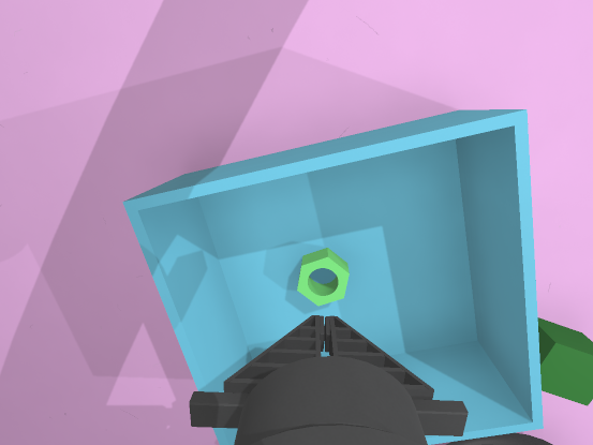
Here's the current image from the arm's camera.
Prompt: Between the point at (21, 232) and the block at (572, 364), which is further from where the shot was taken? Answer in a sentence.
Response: I'd go with the point at (21, 232).

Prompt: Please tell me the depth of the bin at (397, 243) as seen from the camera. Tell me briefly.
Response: Looks like 237 mm.

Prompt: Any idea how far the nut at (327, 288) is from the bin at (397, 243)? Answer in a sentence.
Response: That's roughly 58 mm.

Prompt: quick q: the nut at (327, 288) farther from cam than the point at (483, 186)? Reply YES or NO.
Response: YES

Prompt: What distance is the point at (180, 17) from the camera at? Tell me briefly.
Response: Looks like 207 mm.

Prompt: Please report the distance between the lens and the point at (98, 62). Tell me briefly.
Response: Roughly 219 mm from the viewpoint.

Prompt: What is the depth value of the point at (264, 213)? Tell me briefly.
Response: 238 mm from the camera.

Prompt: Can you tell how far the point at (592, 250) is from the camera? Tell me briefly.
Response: About 231 mm.

